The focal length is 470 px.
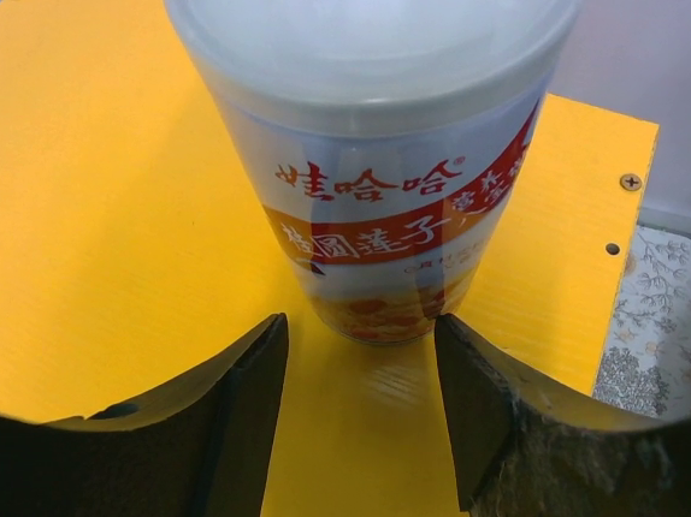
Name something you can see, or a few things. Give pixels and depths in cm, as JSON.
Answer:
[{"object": "tall white-lidded can", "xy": [372, 152], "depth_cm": 6.9}]

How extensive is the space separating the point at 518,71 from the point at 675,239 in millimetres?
607

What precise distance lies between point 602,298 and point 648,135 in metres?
0.082

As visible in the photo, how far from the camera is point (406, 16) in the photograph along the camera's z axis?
0.063 m

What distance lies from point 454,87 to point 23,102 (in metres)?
0.248

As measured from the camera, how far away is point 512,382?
0.086 meters

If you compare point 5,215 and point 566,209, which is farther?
point 5,215

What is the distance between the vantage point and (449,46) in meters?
0.061

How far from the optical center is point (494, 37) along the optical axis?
61 millimetres

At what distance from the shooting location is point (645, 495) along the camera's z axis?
4.3 centimetres

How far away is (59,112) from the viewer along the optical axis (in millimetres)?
228

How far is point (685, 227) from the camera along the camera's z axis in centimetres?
55.8

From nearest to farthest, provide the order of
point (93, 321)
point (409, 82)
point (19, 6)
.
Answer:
point (409, 82) < point (93, 321) < point (19, 6)

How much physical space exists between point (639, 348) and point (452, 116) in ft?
1.758

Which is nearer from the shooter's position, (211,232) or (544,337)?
(544,337)

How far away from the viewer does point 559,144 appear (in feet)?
0.646

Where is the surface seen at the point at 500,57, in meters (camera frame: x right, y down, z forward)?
(0.020, -0.026, 0.061)

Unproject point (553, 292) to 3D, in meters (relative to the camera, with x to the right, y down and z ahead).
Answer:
(0.076, 0.013, 0.169)
